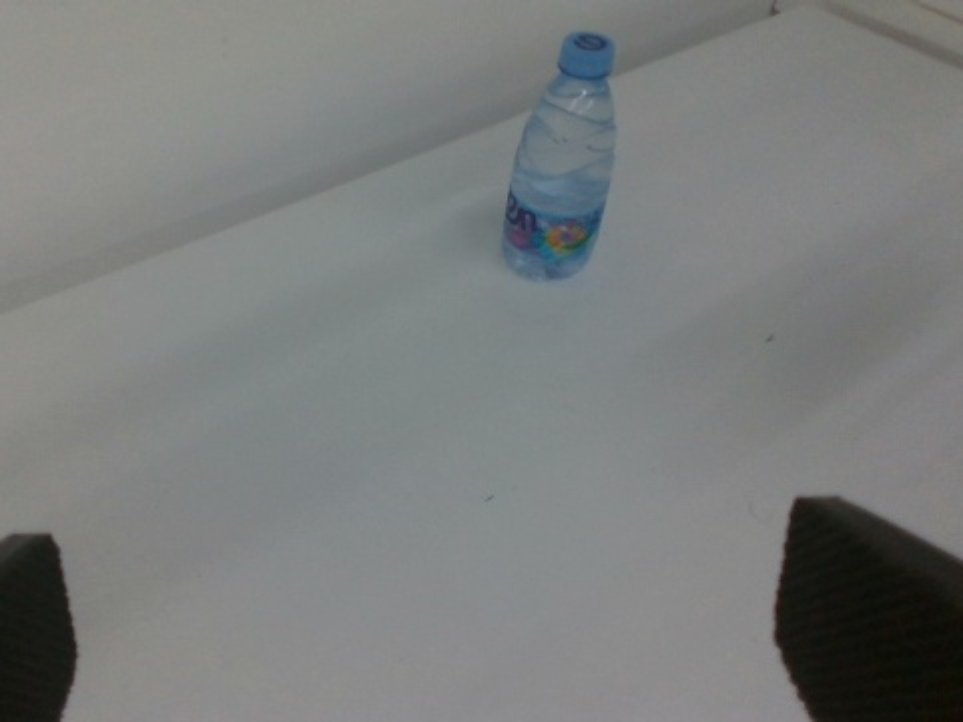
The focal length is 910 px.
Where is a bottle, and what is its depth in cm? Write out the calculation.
Location: (560, 177)
Edge pixels: (517, 147), (610, 165)
Size in the image = sqrt((610 - 517)^2 + (165 - 147)^2) = 95 px
Real size ≈ 6.0 cm
Distance from the camera = focal length * real size / size in the image = 910 * 6.0 / 95 = 57.5 cm
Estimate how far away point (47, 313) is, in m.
0.60
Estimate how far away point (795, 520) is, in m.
0.12
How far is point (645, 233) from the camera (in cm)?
66.8
